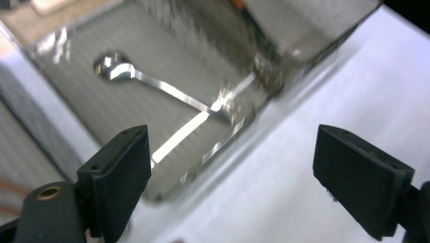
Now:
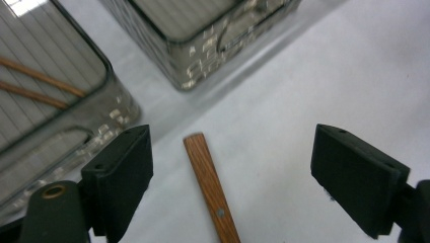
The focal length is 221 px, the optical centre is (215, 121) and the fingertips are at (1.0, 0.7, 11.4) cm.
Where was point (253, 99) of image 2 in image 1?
[226, 202]
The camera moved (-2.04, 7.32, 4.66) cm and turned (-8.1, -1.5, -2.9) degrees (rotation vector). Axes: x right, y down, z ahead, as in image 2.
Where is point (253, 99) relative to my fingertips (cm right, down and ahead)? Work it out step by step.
Same point in image 1: (226, 202)
Lens distortion: small
With the camera's turn undone = (226, 202) rotated by (8.1, 1.5, 2.9) degrees = (228, 169)
Disparity in y = 169 − 99 = 70 px
Pixels from centre = 169 − 121 = 48 px
Depth = (focal length × move down − pixels from centre × move ahead) / disparity = (221 × 7.32 − 48 × 4.66) / 70 = (1617.72 − 223.68) / 70 = 1394.04 / 70 = 19.9 cm
Right of the camera = (x − centre x) × depth / focal length = (253 − 215) × 19.9 / 221 = 3.4 cm
Down from the camera = (y − centre y) × depth / focal length = (99 − 121) × 19.9 / 221 = -2.0 cm
From the fingertips = (right, down, depth) − fingertips = (3.4, -2.0, 19.9) − (1.0, 0.7, 11.4) = (2.4, -2.7, 8.5) cm
If I closed now, would that point be between the fingertips? no
